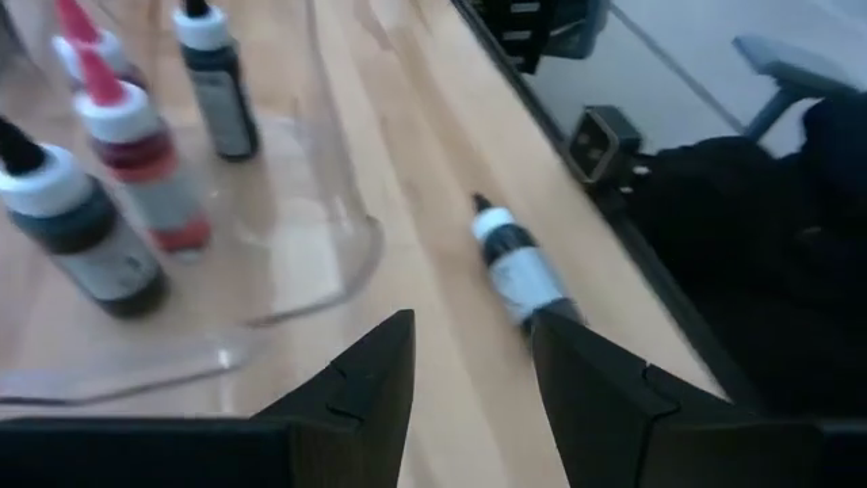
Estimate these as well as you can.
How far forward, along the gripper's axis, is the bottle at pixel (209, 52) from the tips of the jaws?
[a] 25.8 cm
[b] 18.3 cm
b

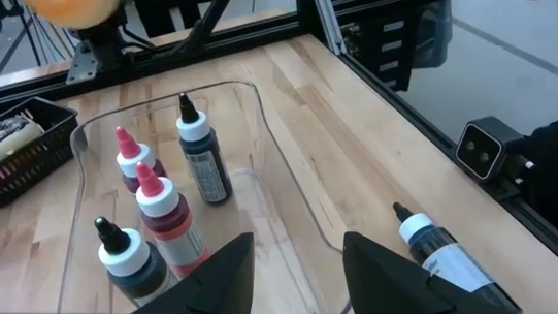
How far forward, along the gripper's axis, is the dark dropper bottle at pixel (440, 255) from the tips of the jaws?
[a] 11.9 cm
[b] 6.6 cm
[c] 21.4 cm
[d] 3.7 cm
a

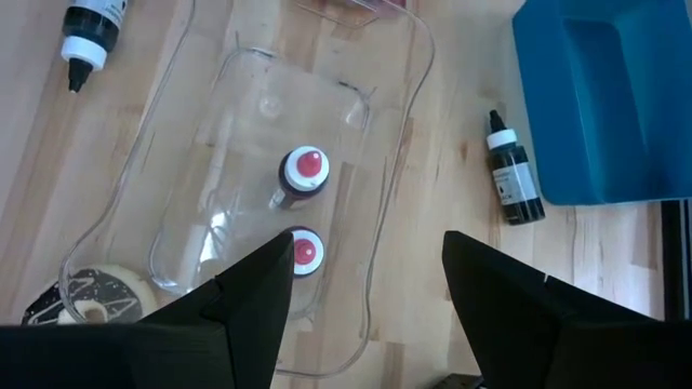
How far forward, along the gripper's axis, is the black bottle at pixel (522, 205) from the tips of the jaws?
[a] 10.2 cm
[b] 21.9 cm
b

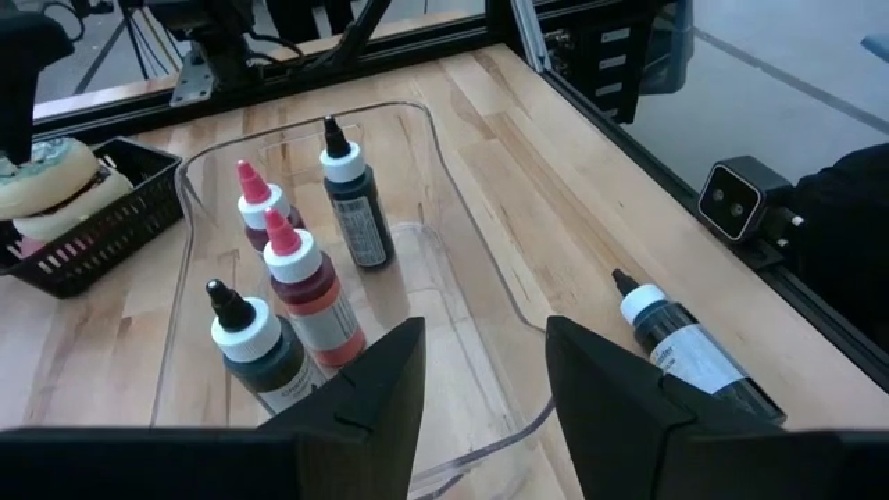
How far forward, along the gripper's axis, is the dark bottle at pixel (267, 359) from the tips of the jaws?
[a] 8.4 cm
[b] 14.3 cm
a

